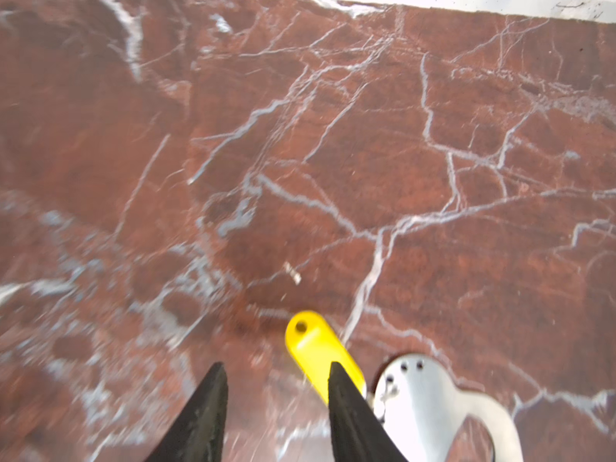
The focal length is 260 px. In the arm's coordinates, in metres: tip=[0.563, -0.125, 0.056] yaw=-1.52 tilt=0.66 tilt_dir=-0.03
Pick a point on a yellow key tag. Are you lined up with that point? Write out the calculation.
Yellow key tag: at (315, 347)
Spot straight below the gripper: (269, 352)
Gap right in the picture ≈ 0.022 m
Gap up in the picture ≈ 0.002 m
Picture right, in the arm's axes = (cos(yaw), sin(yaw)) = (cos(-1.52), sin(-1.52)) = (0.051, -0.999)
Picture up, in the arm's axes = (-sin(yaw), cos(yaw)) = (0.999, 0.051)
Move = gap right · picture right + gap up · picture up = 0.022 · (0.051, -0.999) + 0.002 · (0.999, 0.051) = (0.003, -0.022) m
New position = tip + move = (0.563, -0.125) + (0.003, -0.022) = (0.566, -0.147) m
Distance to move = √(0.003² + (-0.022)²) = 0.022 m
Lined up (within 0.02 m)? 0.022 ≥ 0.02, so no
